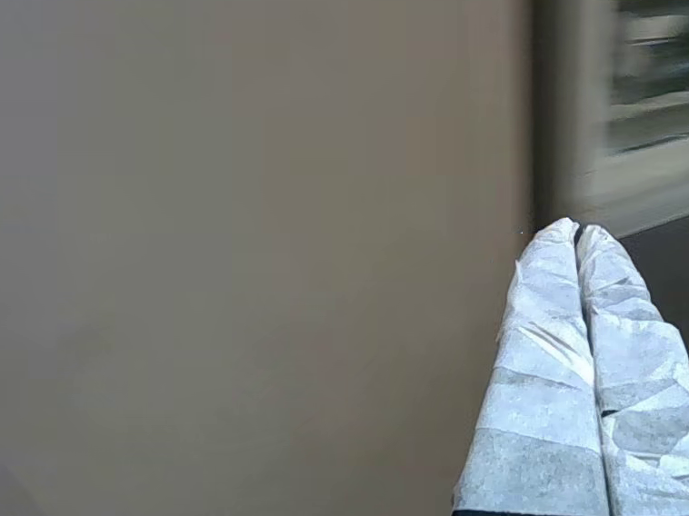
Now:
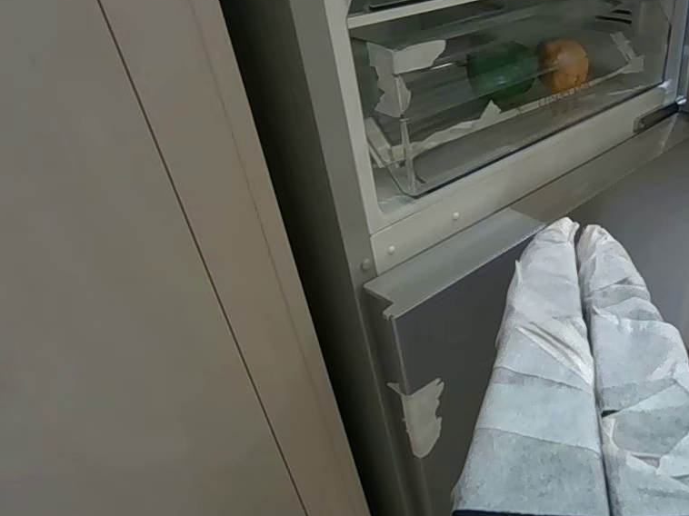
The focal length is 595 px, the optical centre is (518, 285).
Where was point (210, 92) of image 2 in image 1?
[497, 37]
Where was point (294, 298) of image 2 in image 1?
[514, 219]
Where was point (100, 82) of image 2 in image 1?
[431, 19]
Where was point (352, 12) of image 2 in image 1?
out of view
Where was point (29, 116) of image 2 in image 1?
[385, 39]
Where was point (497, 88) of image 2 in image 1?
out of view
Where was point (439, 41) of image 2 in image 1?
[677, 16]
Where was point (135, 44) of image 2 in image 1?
out of view
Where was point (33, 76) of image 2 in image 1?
[394, 10]
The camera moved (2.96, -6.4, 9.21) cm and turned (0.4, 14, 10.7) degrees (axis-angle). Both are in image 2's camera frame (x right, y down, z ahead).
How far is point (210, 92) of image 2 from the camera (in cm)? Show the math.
Match in image 1: (497, 37)
Lens distortion: small
Without the rotation = (497, 37) rotated by (-0.4, -14, -10.7) degrees = (300, 52)
Disparity in x = 300 − 210 = 90 px
Pixels from centre = 300 − 518 = -218 px
Depth = (focal length × move right − pixels from centre × move ahead) / disparity = (595 × 2.96 − (-218) × 9.21) / 90 = (1761.2 − (-2007.78)) / 90 = 3768.98 / 90 = 41.9 cm
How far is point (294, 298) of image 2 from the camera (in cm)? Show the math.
Match in image 1: (514, 219)
Lens distortion: small
Without the rotation = (514, 219) rotated by (-0.4, -14, -10.7) degrees = (354, 237)
Disparity in y = 237 − 298 = -61 px
Pixels from centre = 237 − 285 = -48 px
Depth = (focal length × move down − pixels from centre × move ahead) / disparity = (595 × (-6.4) − (-48) × 9.21) / (-61) = (-3808 − (-442.08)) / (-61) = -3365.92 / (-61) = 55.2 cm
